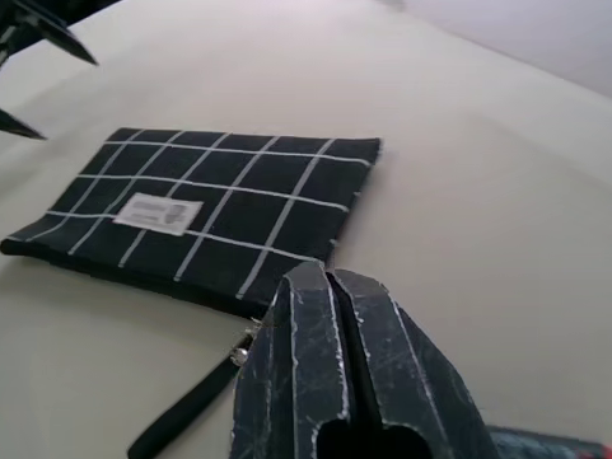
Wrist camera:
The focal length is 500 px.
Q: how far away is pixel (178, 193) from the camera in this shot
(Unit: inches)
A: About 11.2 inches.
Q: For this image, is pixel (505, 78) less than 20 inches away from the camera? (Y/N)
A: Y.
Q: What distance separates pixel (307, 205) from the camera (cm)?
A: About 25.0 centimeters.
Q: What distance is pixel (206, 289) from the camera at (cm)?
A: About 23.1 centimeters.
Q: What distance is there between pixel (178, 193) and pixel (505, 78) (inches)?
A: About 7.9 inches.
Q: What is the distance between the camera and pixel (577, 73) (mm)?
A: About 284 millimeters.
